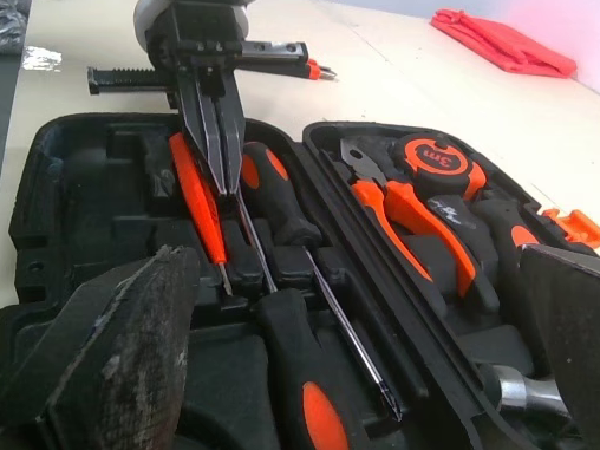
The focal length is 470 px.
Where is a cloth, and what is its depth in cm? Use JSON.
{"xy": [503, 41], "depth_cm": 71.6}
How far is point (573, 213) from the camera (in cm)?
32.0
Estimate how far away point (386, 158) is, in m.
0.326
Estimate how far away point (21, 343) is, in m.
0.157
